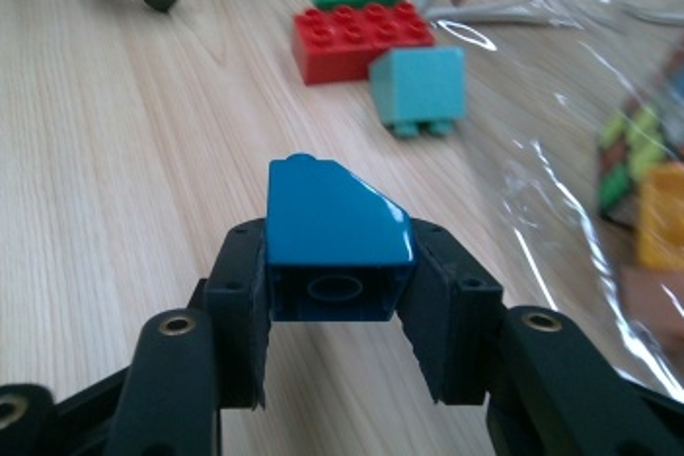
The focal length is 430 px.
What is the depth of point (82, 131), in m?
0.180
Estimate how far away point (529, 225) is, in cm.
16.6
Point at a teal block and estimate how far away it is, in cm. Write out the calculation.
Location: (416, 75)
Edges: (372, 95), (461, 90)
Apparent size = sqrt((461 - 372)^2 + (95 - 90)^2) = 89 px
Real size: about 3.9 cm
Distance = focal length * real size / apparent size = 430 * 3.9 / 89 = 18.8 cm
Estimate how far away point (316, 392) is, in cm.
12.8
